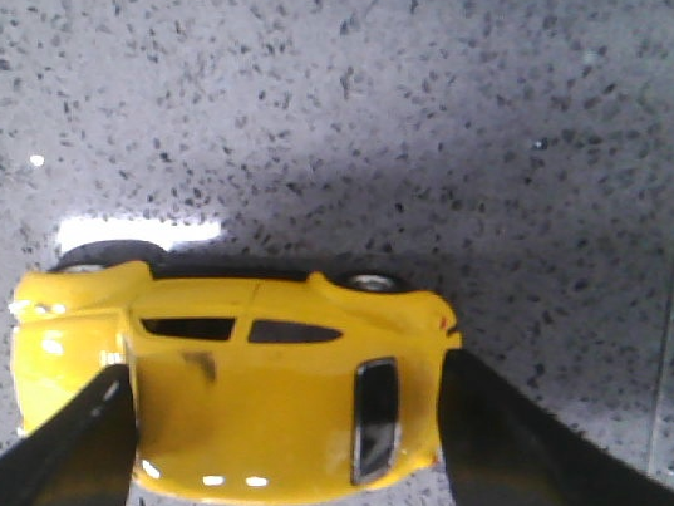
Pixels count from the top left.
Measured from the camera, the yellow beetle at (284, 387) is 11 cm away.
